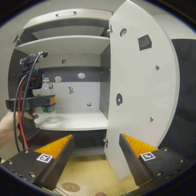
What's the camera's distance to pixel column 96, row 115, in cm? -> 49.0 cm
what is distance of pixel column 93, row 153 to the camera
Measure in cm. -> 40.3 cm
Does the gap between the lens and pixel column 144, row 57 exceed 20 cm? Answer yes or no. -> no
